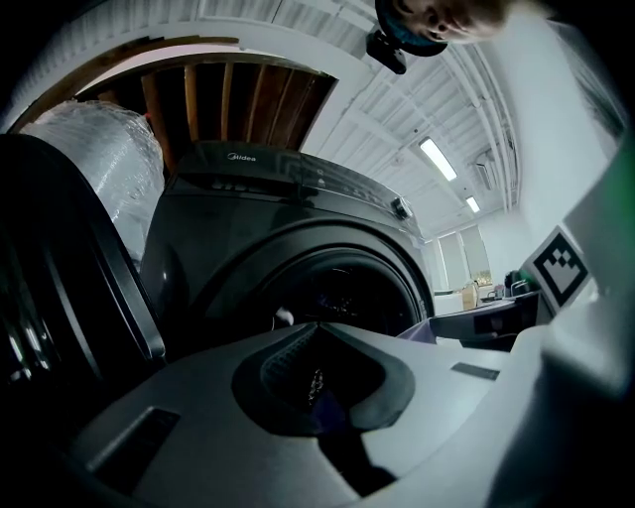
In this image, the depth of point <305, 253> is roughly 0.7 ft.
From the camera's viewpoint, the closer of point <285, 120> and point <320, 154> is point <285, 120>.
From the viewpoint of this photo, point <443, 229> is 15.1 ft away.
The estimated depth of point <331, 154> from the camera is 6.8 ft.
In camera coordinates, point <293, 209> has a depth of 0.7 ft.
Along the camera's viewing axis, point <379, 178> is 8.4 ft out.
